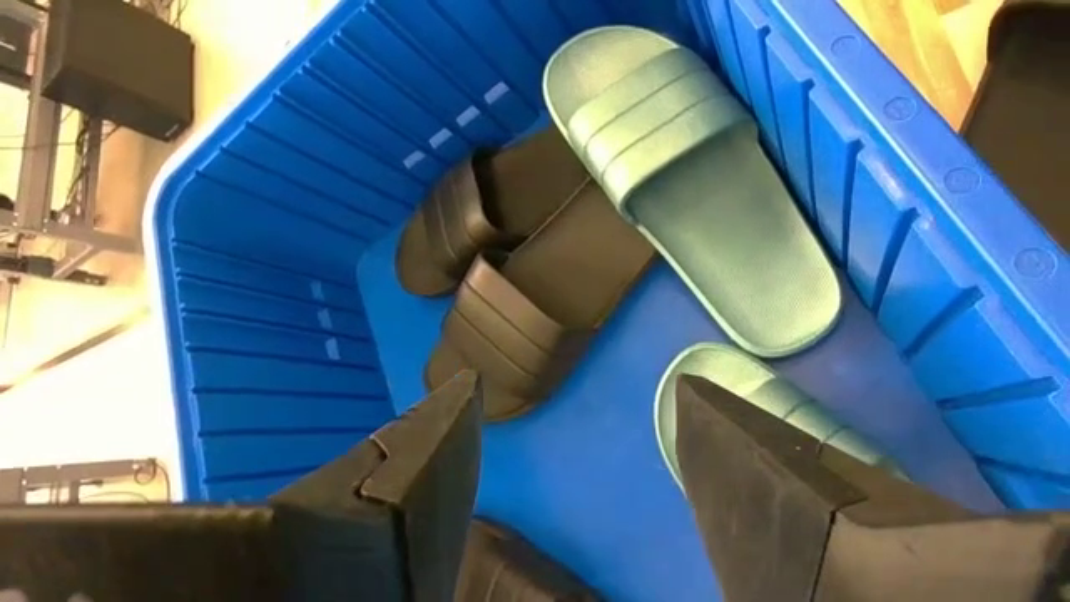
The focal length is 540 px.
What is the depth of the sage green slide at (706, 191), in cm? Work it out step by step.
Actual size ≈ 26.2 cm
Edges: (583, 33), (820, 337)
Size in pixels = √((820 − 583)² + (337 − 33)²) = 385 px
Depth = focal length × actual size / size in pixels = 540 × 26.2 / 385 = 36.7 cm
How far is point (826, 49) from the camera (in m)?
0.20
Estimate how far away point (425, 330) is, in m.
0.51
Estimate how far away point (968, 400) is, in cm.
24.7
